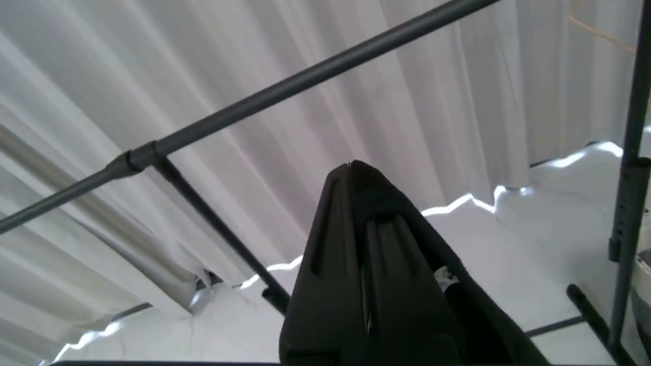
Find the difference in distance from the camera, pixel 37,284 versus pixel 436,64.
A. 0.36 m
B. 0.53 m
C. 0.24 m

B

How far from the camera would you say pixel 617,114 is?
A. 1.35 m
B. 0.66 m
C. 0.32 m
D. 2.79 m

A

At what distance from the camera does pixel 35,343 appear?
A. 5.38 m
B. 1.14 m
C. 1.92 m
D. 3.21 m

C

How far is pixel 53,290 from me, looking through this camera?
A. 1.74 m
B. 3.55 m

A

Using depth, how far is pixel 617,114 from pixel 37,284?
A. 20.19 m
B. 5.49 m
C. 10.53 m
D. 2.86 m

D

Does pixel 202,242 sit beyond the 0.7 m mark from the camera?
A. No
B. Yes

B

How much distance lies between pixel 436,64 and pixel 53,290, point to point?
A. 1.14 m
B. 0.59 m
C. 2.18 m

C

I'd like to know the distance between pixel 614,100 and pixel 35,343.
A. 3.21 m
B. 34.11 m
C. 15.51 m
D. 7.05 m

A

